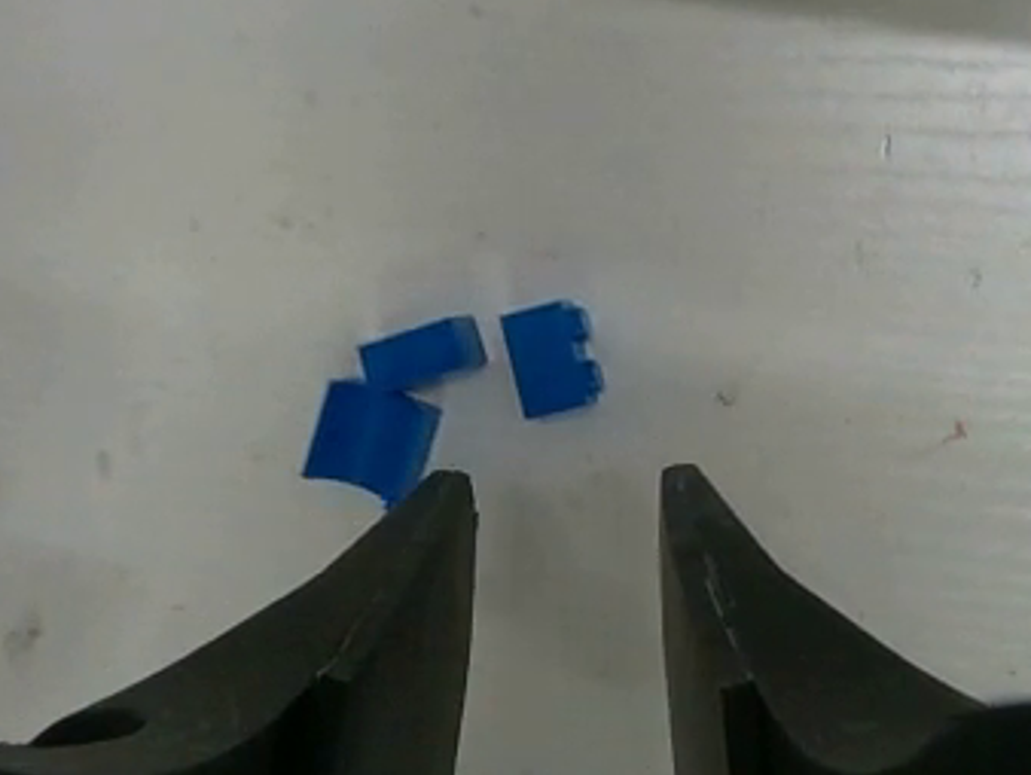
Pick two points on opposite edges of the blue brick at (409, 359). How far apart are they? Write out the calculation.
Real size ≈ 1.8 cm
Edge pixels: (363, 373), (480, 338)
Apparent size = √((480 − 363)² + (373 − 338)²) = 122 px
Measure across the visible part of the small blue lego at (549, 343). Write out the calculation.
Real size ≈ 1.6 cm
Edge pixels: (540, 305), (567, 411)
Apparent size = √((567 − 540)² + (411 − 305)²) = 109 px
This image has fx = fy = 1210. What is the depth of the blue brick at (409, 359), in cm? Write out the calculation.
Distance from the camera = focal length × real size / apparent size = 1210 × 1.8 / 122 = 17.9 cm
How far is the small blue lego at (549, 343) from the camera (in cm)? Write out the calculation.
Distance from the camera = focal length × real size / apparent size = 1210 × 1.6 / 109 = 17.8 cm
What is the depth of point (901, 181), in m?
0.169
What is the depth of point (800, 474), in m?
0.174
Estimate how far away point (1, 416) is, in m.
0.204
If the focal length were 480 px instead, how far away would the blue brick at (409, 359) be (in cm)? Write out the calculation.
Distance from the camera = focal length × real size / apparent size = 480 × 1.8 / 122 = 7.1 cm
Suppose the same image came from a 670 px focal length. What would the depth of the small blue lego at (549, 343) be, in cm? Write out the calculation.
Distance from the camera = focal length × real size / apparent size = 670 × 1.6 / 109 = 9.8 cm
